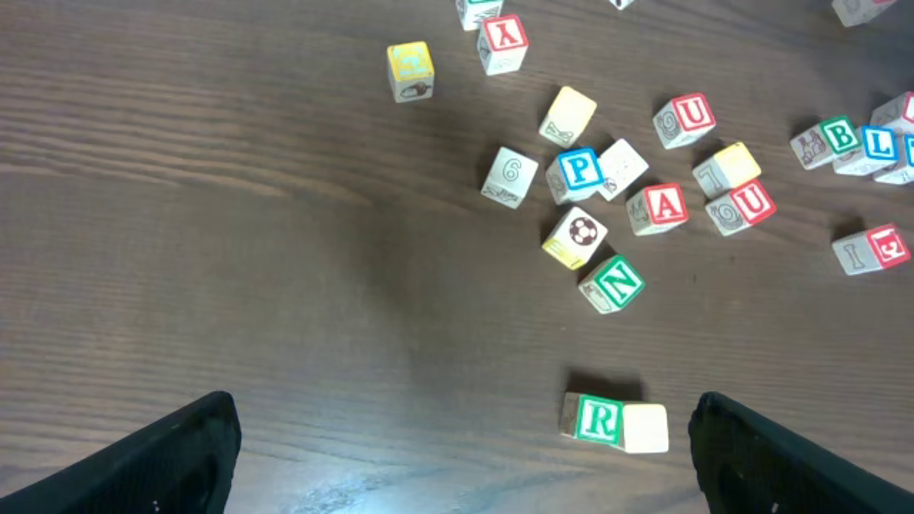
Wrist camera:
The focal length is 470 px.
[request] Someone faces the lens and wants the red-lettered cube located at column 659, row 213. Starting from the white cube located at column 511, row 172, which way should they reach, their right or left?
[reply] left
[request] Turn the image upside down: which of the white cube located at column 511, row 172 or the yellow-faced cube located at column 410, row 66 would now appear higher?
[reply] the white cube
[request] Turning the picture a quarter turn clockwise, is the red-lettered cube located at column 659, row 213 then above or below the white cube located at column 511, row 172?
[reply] below
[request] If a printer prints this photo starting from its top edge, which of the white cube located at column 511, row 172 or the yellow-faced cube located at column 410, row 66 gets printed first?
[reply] the yellow-faced cube
